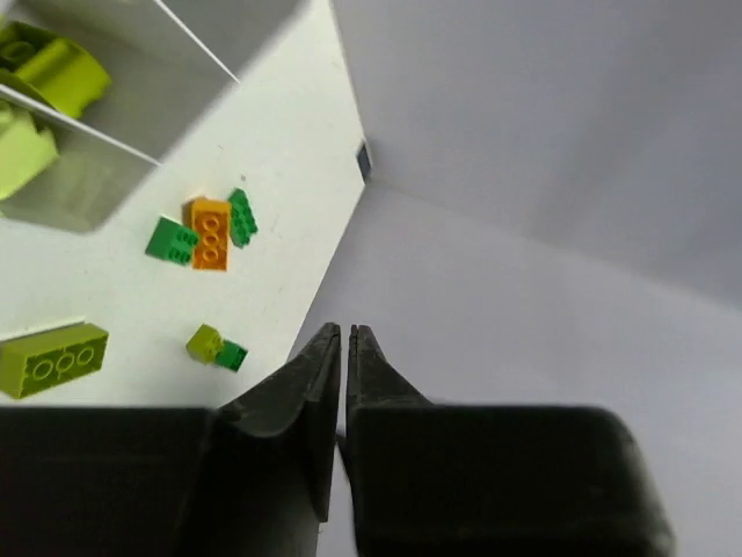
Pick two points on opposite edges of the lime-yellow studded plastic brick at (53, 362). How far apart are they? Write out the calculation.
True span ≈ 3.7 cm
Edges: (46, 331), (59, 384)
Span in the image = √((59 − 46)² + (384 − 331)²) = 55 px
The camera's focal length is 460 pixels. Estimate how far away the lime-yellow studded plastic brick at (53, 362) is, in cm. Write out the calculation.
Depth = focal length × true span / span in the image = 460 × 3.7 / 55 = 30.9 cm
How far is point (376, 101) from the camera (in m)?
0.644
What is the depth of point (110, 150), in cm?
21.5
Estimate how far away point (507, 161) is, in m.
0.650
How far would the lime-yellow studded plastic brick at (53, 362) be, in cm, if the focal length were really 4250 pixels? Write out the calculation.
Depth = focal length × true span / span in the image = 4250 × 3.7 / 55 = 285.9 cm
